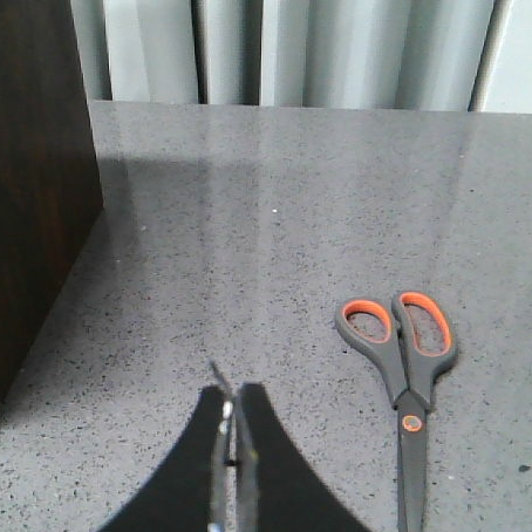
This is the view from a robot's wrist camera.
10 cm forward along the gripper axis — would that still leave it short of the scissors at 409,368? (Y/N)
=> Y.
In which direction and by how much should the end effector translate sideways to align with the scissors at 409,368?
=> It's 10.9 cm to the right.
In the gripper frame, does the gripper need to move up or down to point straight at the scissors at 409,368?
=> Move down.
